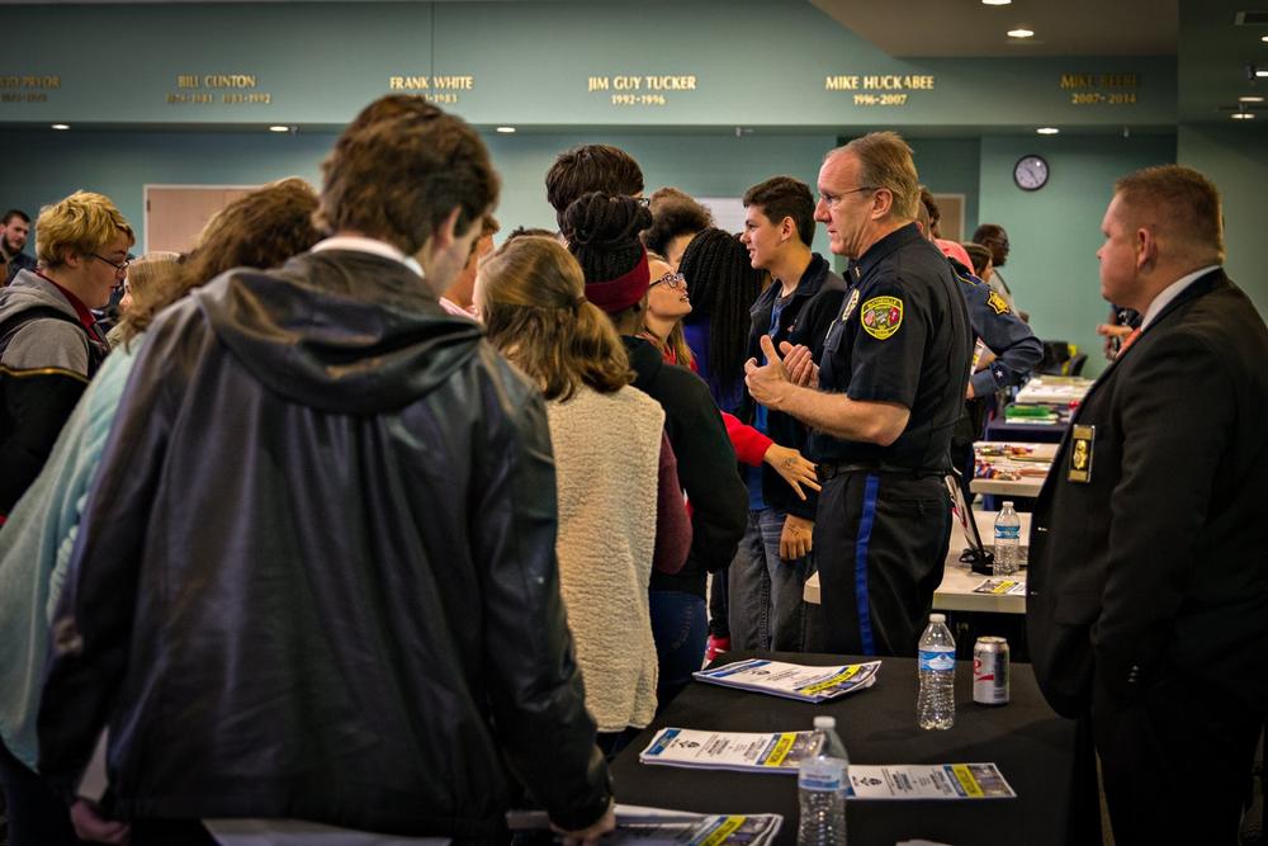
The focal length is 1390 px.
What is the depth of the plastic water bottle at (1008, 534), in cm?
371.5
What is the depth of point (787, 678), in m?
2.539
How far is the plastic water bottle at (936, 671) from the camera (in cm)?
235.7
